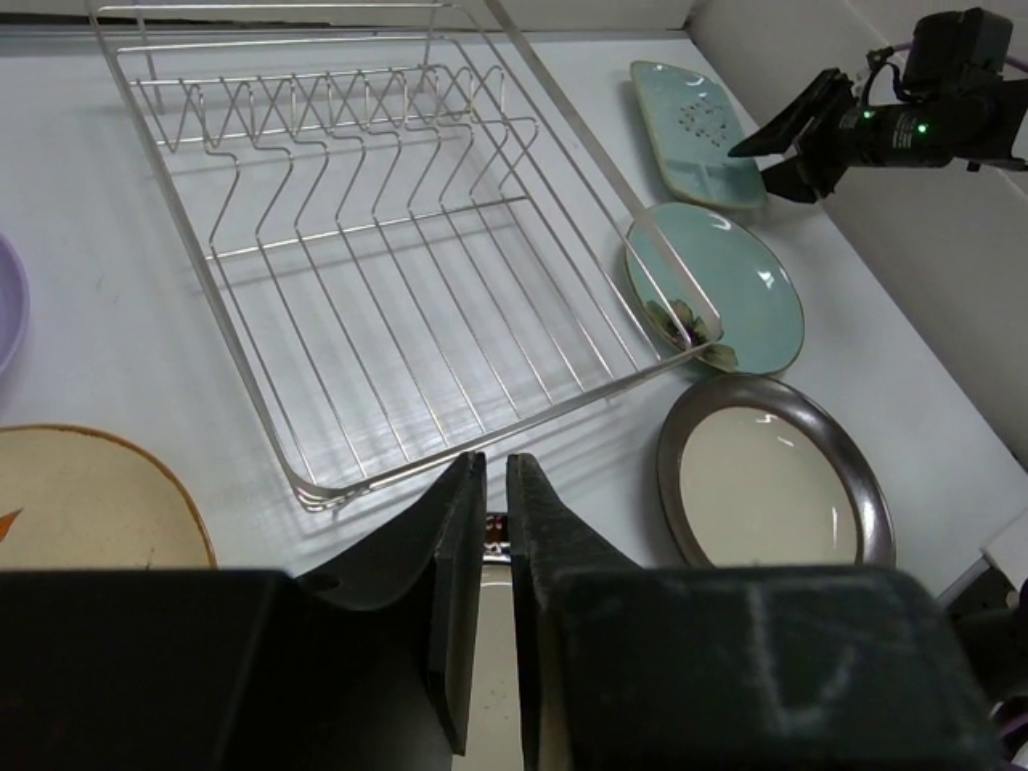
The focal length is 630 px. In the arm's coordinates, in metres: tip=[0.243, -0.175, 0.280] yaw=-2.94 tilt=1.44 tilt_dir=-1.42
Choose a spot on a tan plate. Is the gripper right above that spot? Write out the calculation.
Tan plate: pixel (87, 498)
Going straight down, the gripper lands at: (361, 646)
Error right in the picture ≈ -0.162 m
Error up in the picture ≈ 0.068 m
Picture right, in the arm's axes = (cos(yaw), sin(yaw)) = (cos(-2.94), sin(-2.94)) = (-0.980, -0.200)
Picture up, in the arm's axes = (-sin(yaw), cos(yaw)) = (0.200, -0.980)
Move = error right × picture right + error up × picture up = -0.162 × (-0.980, -0.200) + 0.068 × (0.200, -0.980) = (0.172, -0.034) m
Target = tip + move = (0.243, -0.175) + (0.172, -0.034) = (0.415, -0.209) m
Length of the move = √(0.172² + (-0.034)²) = 0.175 m
Lined up (within 0.02 m)? 0.175 ≥ 0.02, so no
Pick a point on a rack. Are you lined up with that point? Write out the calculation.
Rack: pixel (405, 216)
Going straight down, the gripper lands at: (361, 646)
Error right in the picture ≈ -0.006 m (measured parallel to the ground, though from here the point appears right of the landing spot)
Error up in the picture ≈ 0.341 m
Picture right, in the arm's axes = (cos(yaw), sin(yaw)) = (cos(-2.94), sin(-2.94)) = (-0.980, -0.200)
Picture up, in the arm's axes = (-sin(yaw), cos(yaw)) = (0.200, -0.980)
Move = error right × picture right + error up × picture up = -0.006 × (-0.980, -0.200) + 0.341 × (0.200, -0.980) = (0.074, -0.333) m
Target = tip + move = (0.243, -0.175) + (0.074, -0.333) = (0.317, -0.508) m
Length of the move = √(0.074² + (-0.333)²) = 0.341 m
Lined up (within 0.02 m)? 0.341 ≥ 0.02, so no
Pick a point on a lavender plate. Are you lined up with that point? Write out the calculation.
Lavender plate: pixel (12, 273)
Going straight down, the gripper lands at: (361, 646)
Error right in the picture ≈ -0.242 m
Error up in the picture ≈ 0.203 m
Picture right, in the arm's axes = (cos(yaw), sin(yaw)) = (cos(-2.94), sin(-2.94)) = (-0.980, -0.200)
Picture up, in the arm's axes = (-sin(yaw), cos(yaw)) = (0.200, -0.980)
Move = error right × picture right + error up × picture up = -0.242 × (-0.980, -0.200) + 0.203 × (0.200, -0.980) = (0.278, -0.151) m
Target = tip + move = (0.243, -0.175) + (0.278, -0.151) = (0.521, -0.326) m
Length of the move = √(0.278² + (-0.151)²) = 0.316 m
Lined up (within 0.02 m)? 0.316 ≥ 0.02, so no
